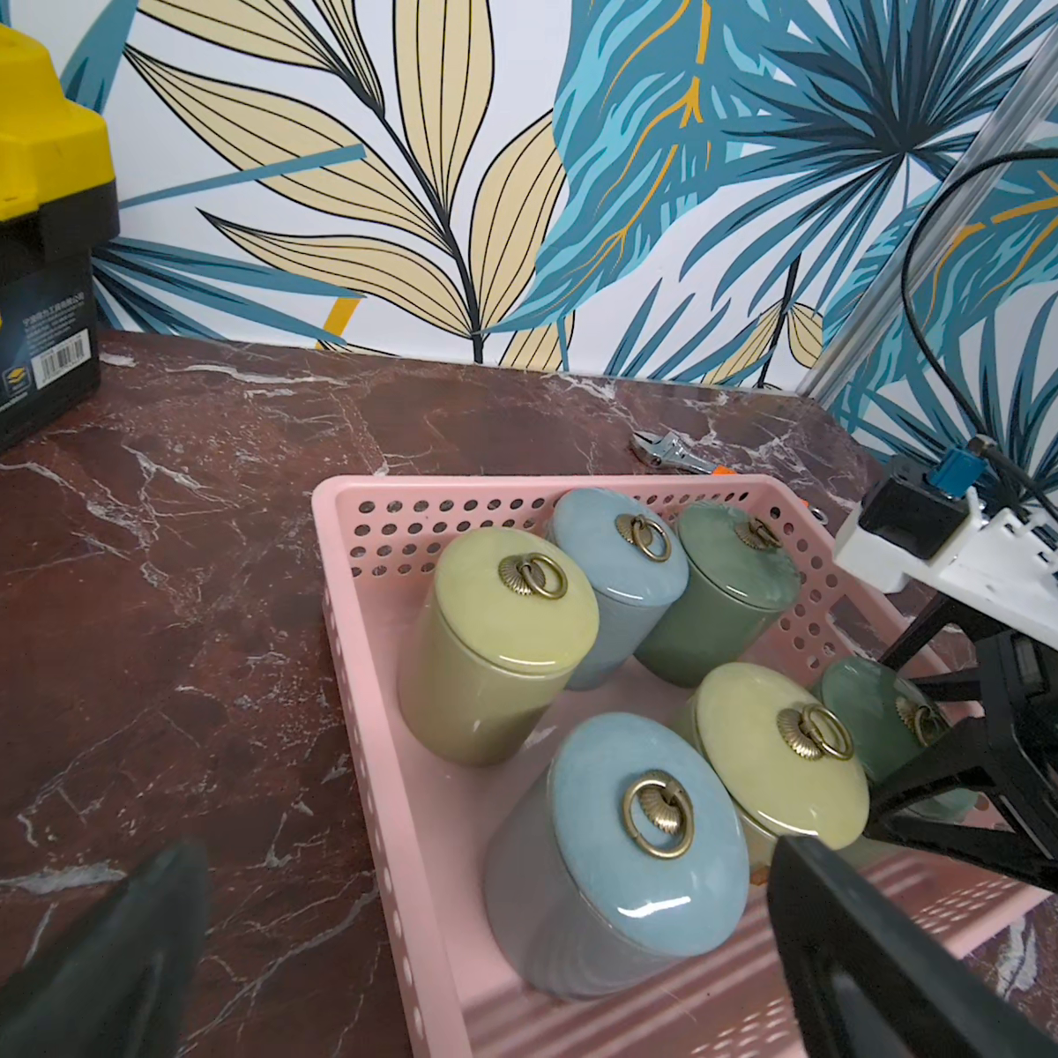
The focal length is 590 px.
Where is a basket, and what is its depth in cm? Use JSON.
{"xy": [376, 520], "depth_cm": 31.2}
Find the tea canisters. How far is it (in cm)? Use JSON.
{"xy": [641, 881], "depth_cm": 19.4}
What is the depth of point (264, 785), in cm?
26.6
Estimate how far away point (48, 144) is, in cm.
27.3
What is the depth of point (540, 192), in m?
0.530
